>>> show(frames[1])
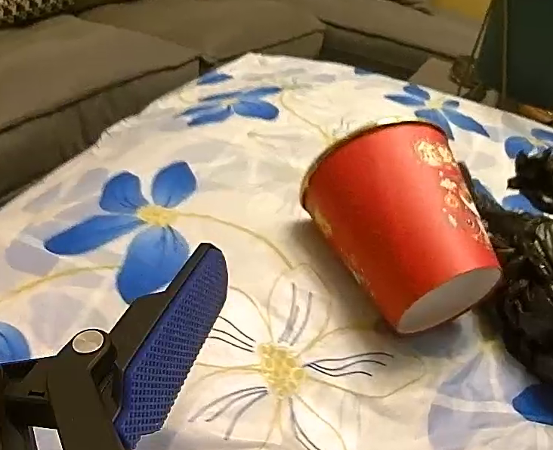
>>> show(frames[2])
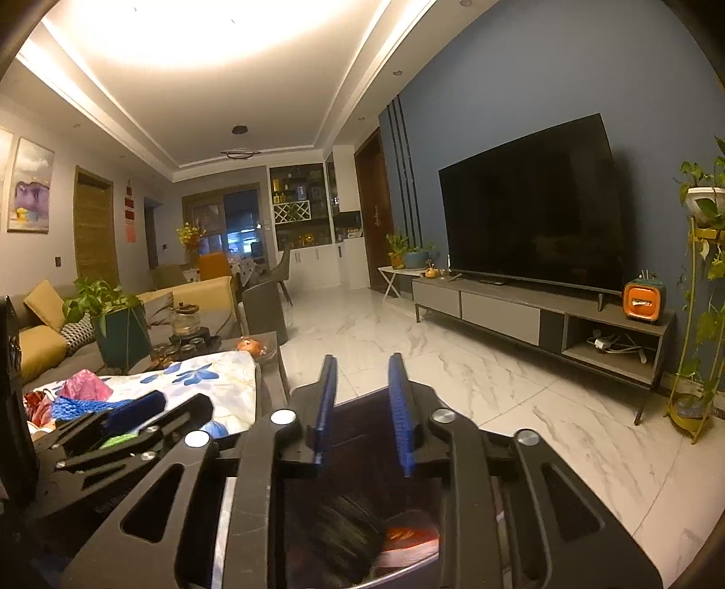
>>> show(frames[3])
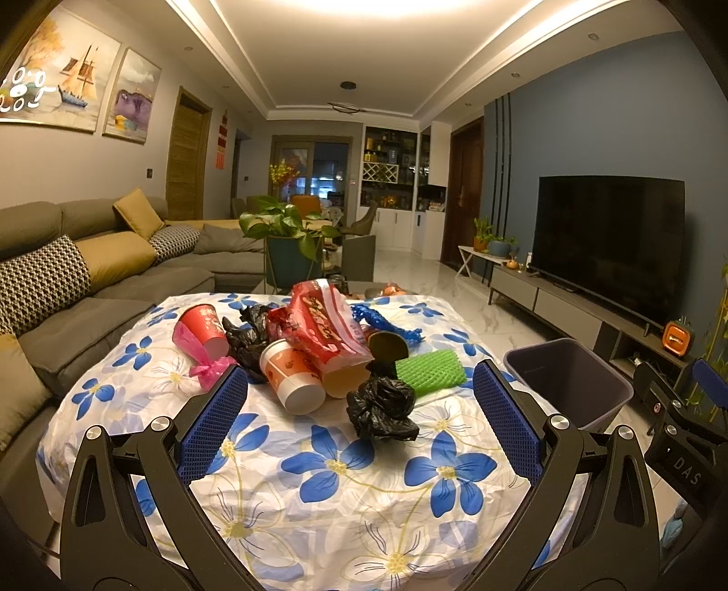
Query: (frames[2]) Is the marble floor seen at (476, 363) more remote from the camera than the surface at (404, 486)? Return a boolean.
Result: true
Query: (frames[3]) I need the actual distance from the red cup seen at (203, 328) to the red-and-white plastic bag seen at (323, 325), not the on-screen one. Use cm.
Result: 18.7
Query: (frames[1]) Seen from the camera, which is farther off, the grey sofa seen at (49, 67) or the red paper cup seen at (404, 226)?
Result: grey sofa
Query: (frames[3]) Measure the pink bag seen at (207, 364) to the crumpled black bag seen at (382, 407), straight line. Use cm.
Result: 22.9
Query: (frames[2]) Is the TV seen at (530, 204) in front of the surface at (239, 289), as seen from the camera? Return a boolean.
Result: true
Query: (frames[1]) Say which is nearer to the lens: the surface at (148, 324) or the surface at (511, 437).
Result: surface at (148, 324)
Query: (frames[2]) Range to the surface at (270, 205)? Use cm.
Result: 474.2
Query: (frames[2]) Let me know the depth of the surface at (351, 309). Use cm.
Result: 326.6
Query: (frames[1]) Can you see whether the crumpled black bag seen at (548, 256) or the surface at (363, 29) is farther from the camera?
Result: surface at (363, 29)
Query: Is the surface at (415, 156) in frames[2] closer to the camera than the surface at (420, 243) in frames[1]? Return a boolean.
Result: false
